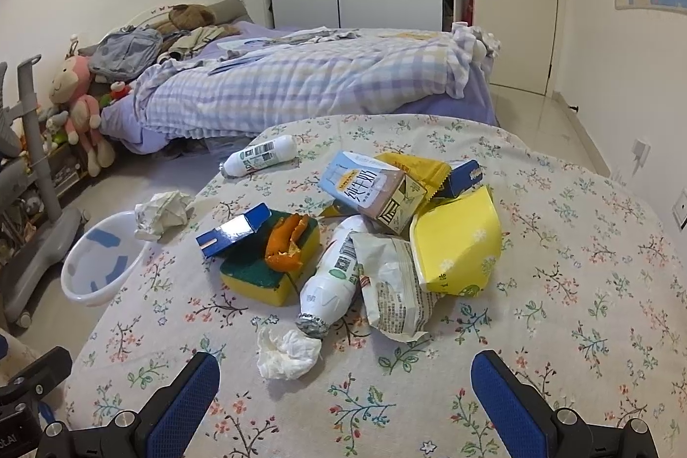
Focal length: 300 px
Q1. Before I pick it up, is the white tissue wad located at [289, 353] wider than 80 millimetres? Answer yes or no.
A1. no

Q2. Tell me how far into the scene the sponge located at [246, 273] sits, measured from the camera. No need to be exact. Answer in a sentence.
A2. The scene depth at the sponge located at [246, 273] is 237 millimetres.

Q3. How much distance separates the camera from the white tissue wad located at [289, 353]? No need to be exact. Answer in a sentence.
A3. The white tissue wad located at [289, 353] is at a depth of 203 millimetres.

